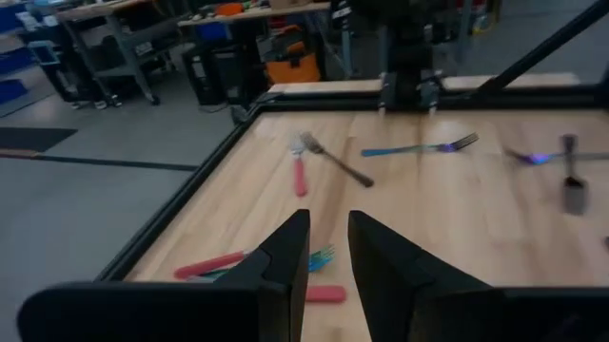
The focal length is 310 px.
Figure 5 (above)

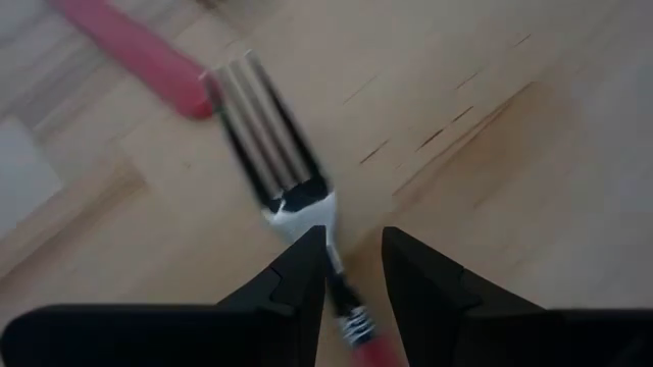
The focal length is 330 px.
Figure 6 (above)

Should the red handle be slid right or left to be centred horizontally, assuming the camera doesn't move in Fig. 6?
right
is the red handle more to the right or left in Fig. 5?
left
